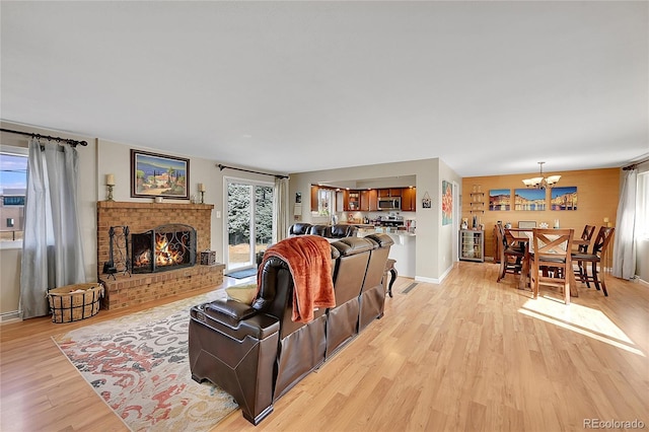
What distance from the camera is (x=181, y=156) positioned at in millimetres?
4980

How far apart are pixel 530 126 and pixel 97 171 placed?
5897 mm

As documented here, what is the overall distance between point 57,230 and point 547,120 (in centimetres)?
612

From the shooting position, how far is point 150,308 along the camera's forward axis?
3.74m

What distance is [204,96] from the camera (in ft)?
8.21

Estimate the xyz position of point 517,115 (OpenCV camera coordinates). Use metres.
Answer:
(2.07, -1.08, 2.87)

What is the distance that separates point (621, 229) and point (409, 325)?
5.58 metres

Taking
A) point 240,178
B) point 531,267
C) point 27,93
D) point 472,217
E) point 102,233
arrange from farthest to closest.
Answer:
1. point 472,217
2. point 240,178
3. point 531,267
4. point 102,233
5. point 27,93

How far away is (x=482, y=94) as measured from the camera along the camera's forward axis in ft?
7.86

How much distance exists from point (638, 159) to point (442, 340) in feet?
19.0

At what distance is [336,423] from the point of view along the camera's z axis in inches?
68.8

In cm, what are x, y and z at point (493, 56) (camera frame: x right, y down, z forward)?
(114, -108, 181)

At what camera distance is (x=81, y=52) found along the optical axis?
1.81 meters

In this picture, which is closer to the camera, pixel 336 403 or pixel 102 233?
pixel 336 403

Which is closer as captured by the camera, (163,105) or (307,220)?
(163,105)

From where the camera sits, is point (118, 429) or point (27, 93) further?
point (27, 93)

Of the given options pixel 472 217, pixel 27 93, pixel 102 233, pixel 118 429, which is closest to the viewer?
pixel 118 429

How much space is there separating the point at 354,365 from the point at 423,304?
1995 millimetres

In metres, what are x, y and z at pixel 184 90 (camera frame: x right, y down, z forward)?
(-1.25, -1.11, 2.38)

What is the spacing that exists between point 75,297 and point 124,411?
2229 millimetres

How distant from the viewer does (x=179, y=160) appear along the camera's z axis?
4.94 m

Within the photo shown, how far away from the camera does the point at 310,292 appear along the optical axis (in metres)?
1.87

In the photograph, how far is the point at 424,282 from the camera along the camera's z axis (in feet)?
17.2
